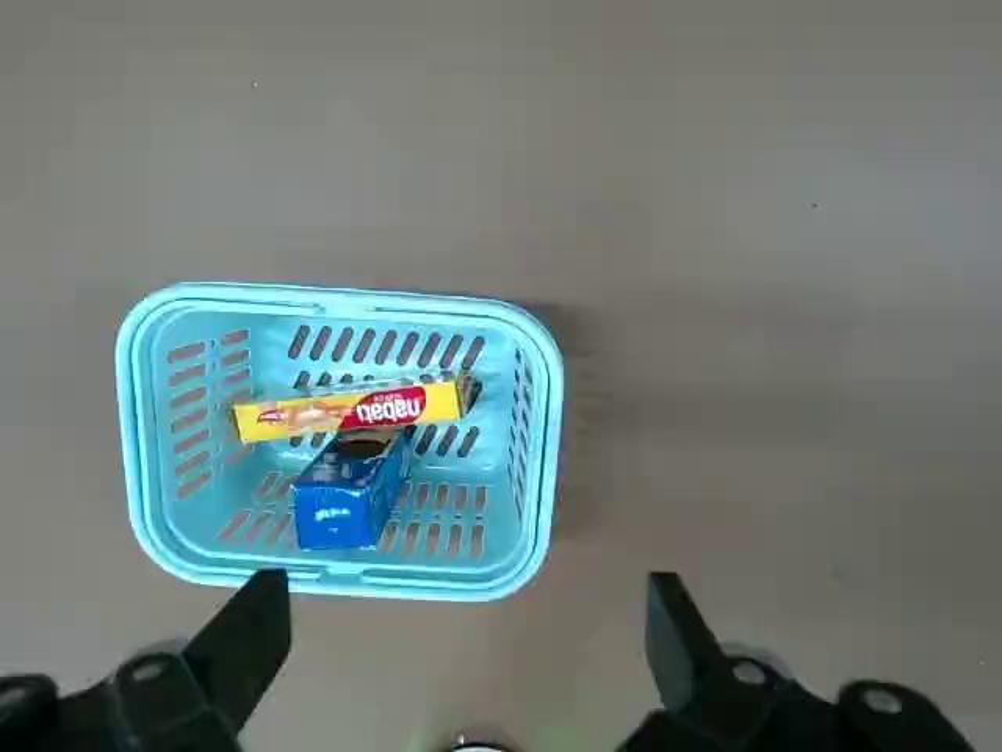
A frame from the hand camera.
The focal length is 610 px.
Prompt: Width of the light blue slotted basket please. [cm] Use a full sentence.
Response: Width-wise, the light blue slotted basket comes in at 32.0cm.

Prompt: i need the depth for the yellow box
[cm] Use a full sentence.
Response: The depth at the yellow box is 52.2cm.

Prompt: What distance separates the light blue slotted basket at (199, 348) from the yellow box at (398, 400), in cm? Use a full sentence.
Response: The distance of the light blue slotted basket at (199, 348) from the yellow box at (398, 400) is about 17.0cm.

